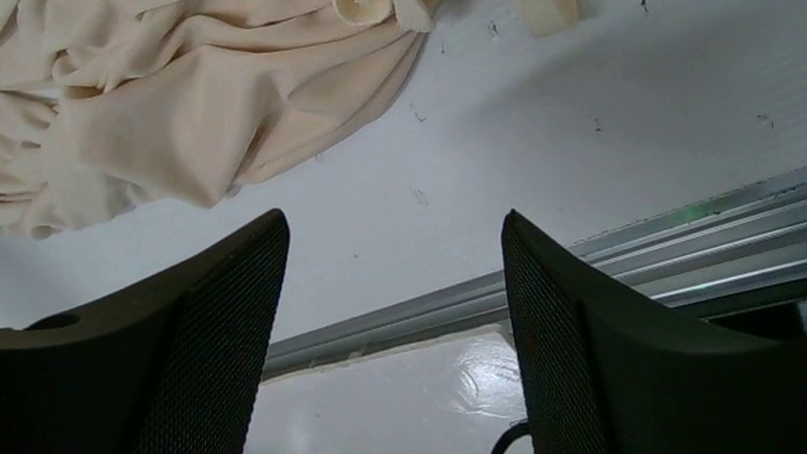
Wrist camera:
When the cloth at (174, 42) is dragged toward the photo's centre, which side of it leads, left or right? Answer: Right
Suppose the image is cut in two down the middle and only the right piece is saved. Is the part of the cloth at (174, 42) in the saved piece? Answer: No
